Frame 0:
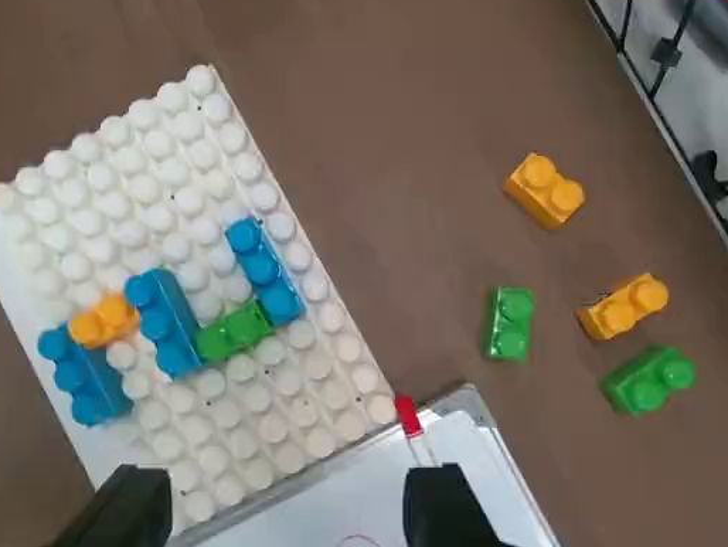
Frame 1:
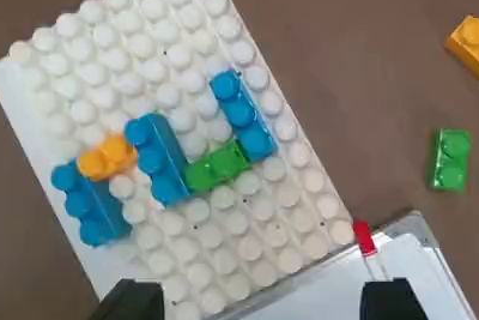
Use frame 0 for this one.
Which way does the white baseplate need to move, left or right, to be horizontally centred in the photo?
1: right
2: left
1
